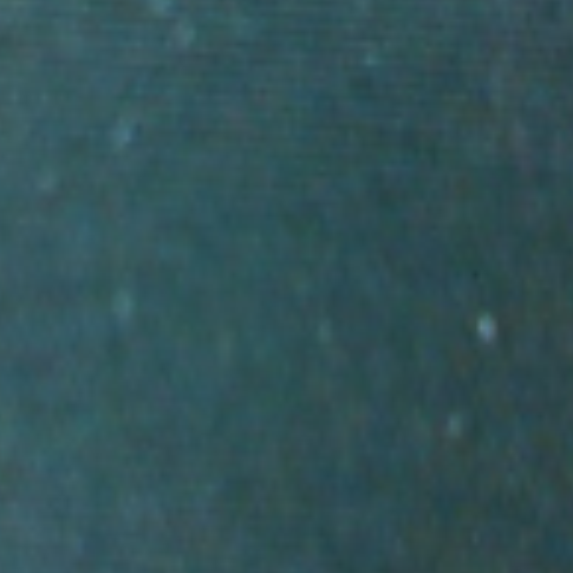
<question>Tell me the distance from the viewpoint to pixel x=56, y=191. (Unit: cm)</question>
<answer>Around 7.3 cm.</answer>
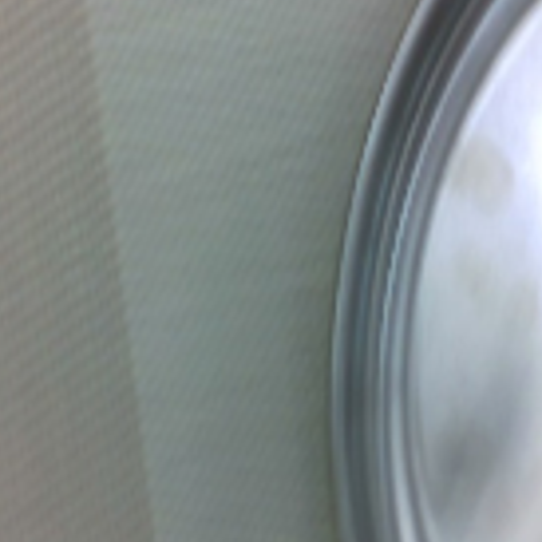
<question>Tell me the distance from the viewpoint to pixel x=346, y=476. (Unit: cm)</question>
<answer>Around 19.1 cm.</answer>
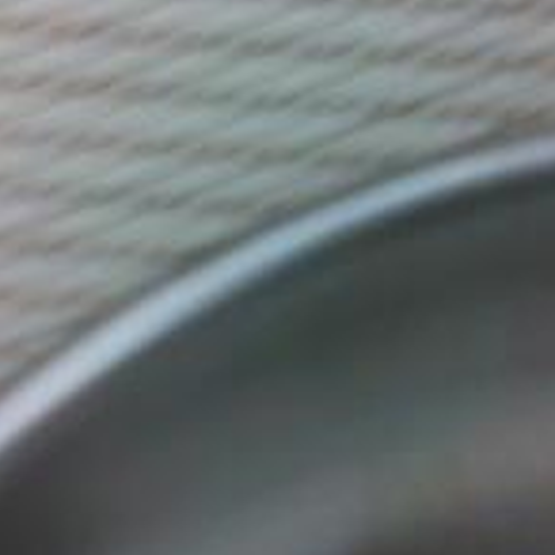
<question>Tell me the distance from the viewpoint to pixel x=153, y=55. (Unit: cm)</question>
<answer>Around 6.7 cm.</answer>
